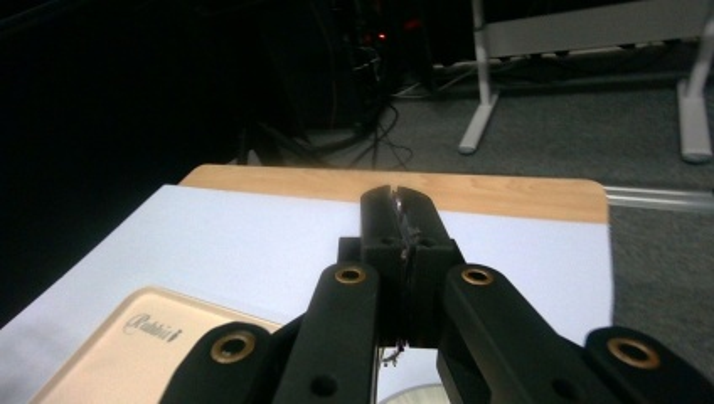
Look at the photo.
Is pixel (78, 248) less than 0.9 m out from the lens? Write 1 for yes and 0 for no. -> 0
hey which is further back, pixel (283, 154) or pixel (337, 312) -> Pixel (283, 154) is farther.
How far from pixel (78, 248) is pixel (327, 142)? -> Somewhere around 1.12 m.
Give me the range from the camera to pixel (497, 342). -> About 0.06 m.
